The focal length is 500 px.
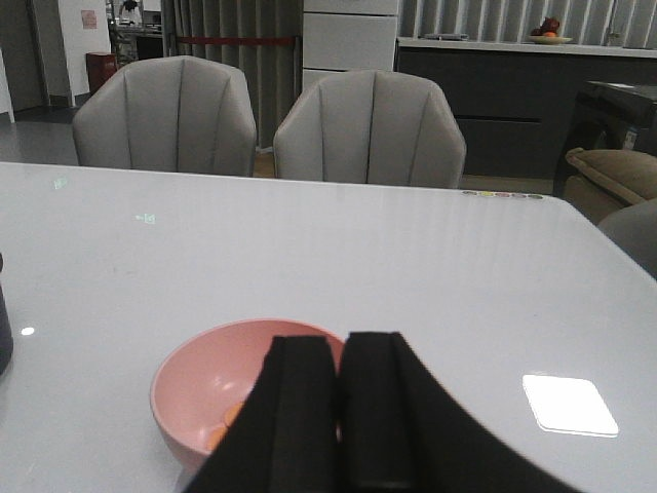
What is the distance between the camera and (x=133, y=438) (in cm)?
34.8

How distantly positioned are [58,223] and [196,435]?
479 mm

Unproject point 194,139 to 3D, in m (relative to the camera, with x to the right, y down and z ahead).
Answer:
(-0.357, -0.260, 1.379)

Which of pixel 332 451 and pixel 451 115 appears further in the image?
pixel 451 115

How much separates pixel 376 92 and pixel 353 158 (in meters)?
0.18

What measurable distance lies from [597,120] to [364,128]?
102.9 cm

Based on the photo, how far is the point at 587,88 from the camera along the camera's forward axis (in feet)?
6.50

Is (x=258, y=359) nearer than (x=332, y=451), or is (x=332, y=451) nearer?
(x=332, y=451)

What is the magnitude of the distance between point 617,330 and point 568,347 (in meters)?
0.07

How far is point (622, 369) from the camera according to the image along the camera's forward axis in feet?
1.46

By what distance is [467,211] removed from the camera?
2.658 ft

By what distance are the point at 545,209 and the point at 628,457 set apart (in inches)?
21.20

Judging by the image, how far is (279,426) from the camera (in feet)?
0.26

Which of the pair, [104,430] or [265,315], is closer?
[104,430]

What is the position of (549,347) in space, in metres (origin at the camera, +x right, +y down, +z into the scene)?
(0.207, 0.104, 0.470)

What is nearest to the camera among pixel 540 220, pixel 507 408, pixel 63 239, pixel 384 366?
pixel 384 366

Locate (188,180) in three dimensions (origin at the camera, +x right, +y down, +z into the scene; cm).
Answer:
(-24.5, -9.7, 90.4)

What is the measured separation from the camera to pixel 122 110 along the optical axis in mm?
1346

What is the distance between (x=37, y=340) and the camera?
44.5 cm

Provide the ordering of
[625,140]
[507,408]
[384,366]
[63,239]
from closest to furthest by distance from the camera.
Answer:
1. [384,366]
2. [507,408]
3. [63,239]
4. [625,140]

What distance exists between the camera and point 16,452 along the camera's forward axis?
1.089 feet

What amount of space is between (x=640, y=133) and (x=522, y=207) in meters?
1.02

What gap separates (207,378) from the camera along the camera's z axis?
1.181 ft
